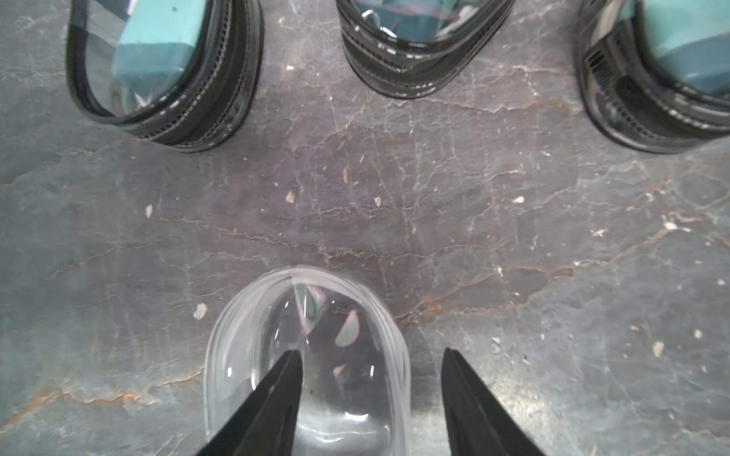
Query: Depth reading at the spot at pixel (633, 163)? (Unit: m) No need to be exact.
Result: Around 0.13 m.
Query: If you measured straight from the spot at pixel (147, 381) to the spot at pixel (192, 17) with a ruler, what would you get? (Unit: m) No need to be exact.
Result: Around 0.17 m.
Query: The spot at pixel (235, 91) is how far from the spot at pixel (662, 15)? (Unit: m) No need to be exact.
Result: Around 0.19 m.
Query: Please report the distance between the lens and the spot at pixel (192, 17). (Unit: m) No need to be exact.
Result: Around 0.11 m.
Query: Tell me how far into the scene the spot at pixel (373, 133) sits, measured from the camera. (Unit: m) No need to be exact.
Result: Around 0.14 m.
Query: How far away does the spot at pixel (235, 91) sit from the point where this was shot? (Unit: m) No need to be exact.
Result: Around 0.13 m.
